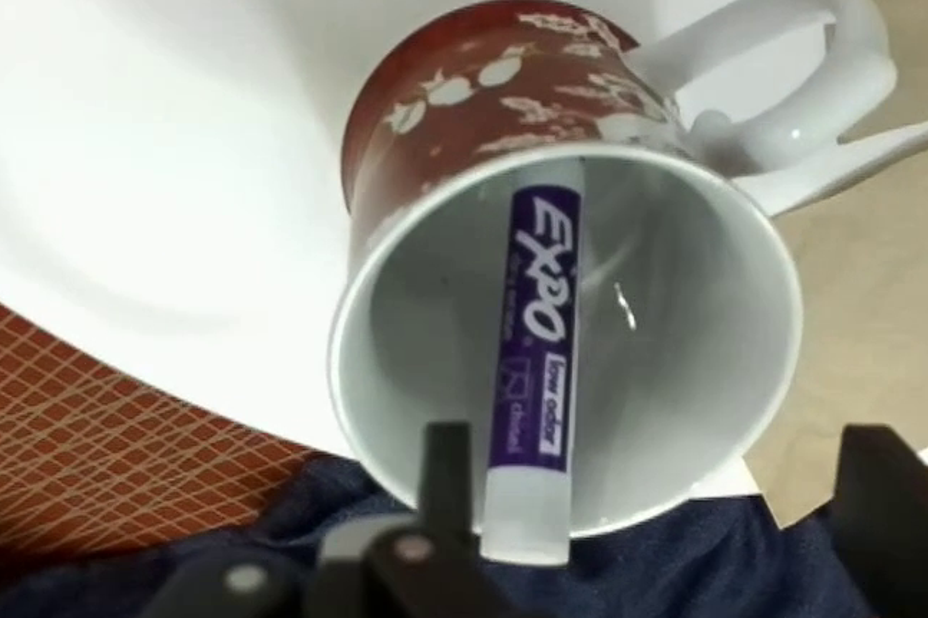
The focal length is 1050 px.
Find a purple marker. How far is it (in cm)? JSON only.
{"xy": [531, 397], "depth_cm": 21.1}
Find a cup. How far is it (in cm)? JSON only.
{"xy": [518, 86], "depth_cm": 20.6}
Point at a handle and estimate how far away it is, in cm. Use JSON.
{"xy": [760, 144], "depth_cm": 19.2}
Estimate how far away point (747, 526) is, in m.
0.69
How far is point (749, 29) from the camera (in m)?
0.22
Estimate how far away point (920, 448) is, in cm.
34.2
